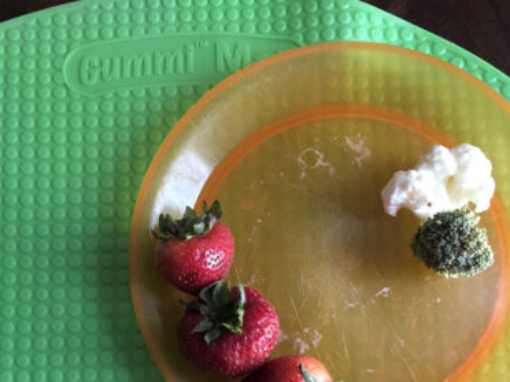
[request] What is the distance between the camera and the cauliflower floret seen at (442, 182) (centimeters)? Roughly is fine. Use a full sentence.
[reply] The z-distance from the camera to the cauliflower floret seen at (442, 182) is 42 centimeters.
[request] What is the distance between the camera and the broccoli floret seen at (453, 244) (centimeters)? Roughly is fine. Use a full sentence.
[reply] The z-distance from the camera to the broccoli floret seen at (453, 244) is 41 centimeters.
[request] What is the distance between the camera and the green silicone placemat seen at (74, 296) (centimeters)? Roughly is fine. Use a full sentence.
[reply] The z-distance from the camera to the green silicone placemat seen at (74, 296) is 43 centimeters.
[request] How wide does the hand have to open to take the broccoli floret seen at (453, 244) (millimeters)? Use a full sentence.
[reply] Edge to edge, the broccoli floret seen at (453, 244) spans 35 millimeters.
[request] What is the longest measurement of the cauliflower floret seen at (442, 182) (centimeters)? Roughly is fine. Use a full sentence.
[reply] Tip to tip, the cauliflower floret seen at (442, 182) measures about 5 centimeters.
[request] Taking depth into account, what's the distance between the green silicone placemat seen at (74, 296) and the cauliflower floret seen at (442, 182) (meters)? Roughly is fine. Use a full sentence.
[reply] From the green silicone placemat seen at (74, 296) to the cauliflower floret seen at (442, 182) it is 0.17 meters.
